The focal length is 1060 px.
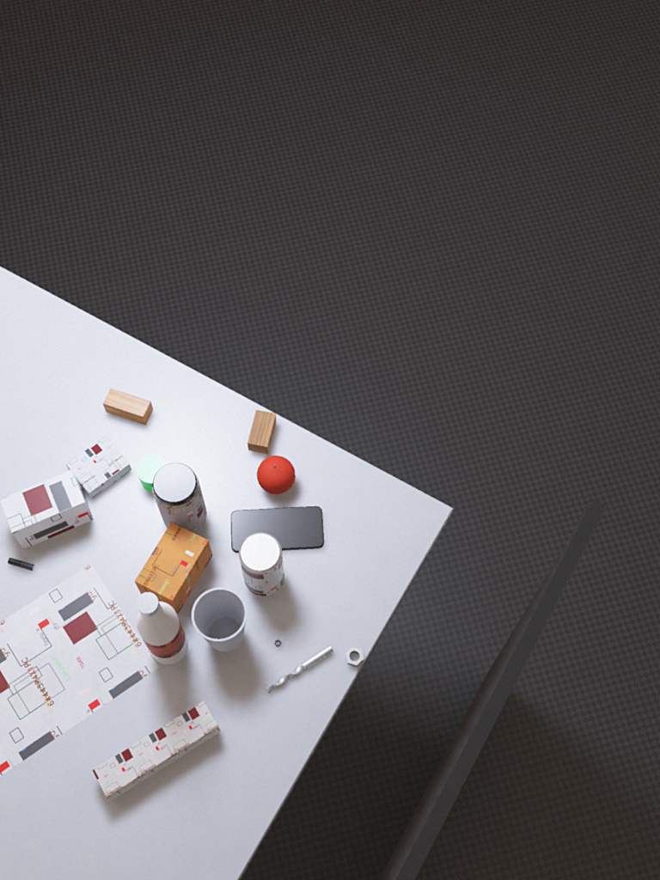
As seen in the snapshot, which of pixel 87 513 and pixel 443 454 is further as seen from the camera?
pixel 443 454

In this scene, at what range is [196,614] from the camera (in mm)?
1591

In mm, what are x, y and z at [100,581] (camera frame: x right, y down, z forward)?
(-371, 229, 1711)

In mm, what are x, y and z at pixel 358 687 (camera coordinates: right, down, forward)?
(67, 577, 2456)

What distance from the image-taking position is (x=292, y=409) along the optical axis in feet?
9.085

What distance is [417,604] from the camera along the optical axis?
2.543 metres

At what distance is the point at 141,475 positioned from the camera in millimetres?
1747

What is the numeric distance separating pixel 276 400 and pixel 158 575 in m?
1.190

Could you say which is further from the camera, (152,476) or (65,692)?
(152,476)

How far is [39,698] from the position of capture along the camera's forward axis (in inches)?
64.13

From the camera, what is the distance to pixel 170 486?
163.3 cm

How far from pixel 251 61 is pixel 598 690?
2139 mm

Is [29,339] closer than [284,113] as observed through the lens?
Yes

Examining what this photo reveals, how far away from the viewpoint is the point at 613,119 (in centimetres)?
320.4

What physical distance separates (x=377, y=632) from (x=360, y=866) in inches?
34.28

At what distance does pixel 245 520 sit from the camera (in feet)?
5.739

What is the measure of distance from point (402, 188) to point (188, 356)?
819mm
